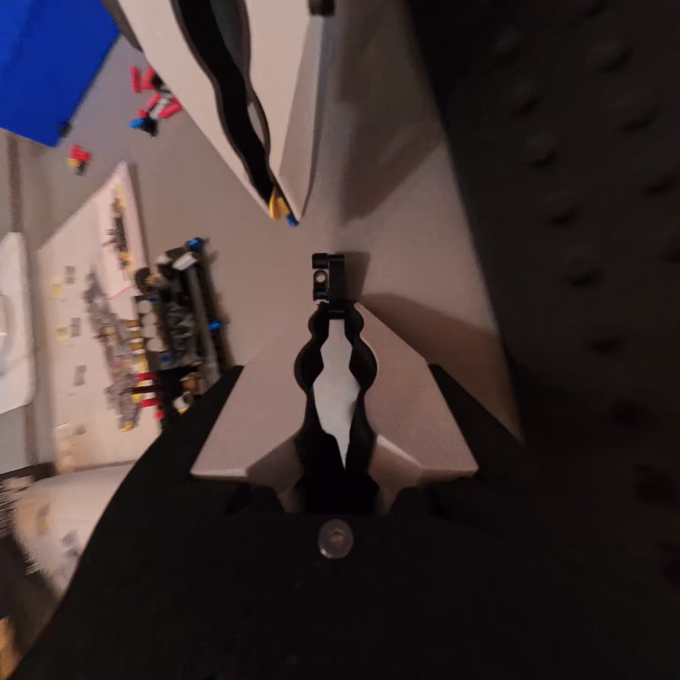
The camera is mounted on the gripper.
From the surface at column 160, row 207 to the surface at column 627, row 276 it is 0.29 m.
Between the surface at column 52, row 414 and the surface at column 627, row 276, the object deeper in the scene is the surface at column 52, row 414.
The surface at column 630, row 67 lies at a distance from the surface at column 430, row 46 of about 0.08 m.
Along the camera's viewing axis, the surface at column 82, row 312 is 0.28 m out.
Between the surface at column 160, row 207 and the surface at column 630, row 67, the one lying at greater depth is the surface at column 160, row 207.
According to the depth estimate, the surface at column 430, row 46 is 0.13 m from the camera.
